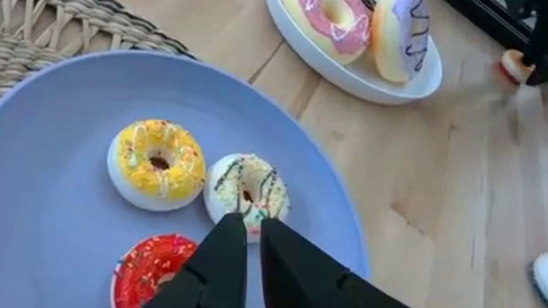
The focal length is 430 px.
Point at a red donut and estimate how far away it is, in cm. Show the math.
Pixel: (158, 256)
Endpoints: (112, 302), (179, 235)
Span in the image = √((179 − 112)² + (302 − 235)²) = 95 px
Real span ≈ 3.9 cm
Distance from the camera = focal length × real span / span in the image = 430 × 3.9 / 95 = 17.7 cm
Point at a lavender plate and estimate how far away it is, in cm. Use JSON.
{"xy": [41, 223], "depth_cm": 18.5}
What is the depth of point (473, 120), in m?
0.431
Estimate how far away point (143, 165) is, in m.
0.199
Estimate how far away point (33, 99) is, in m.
0.194
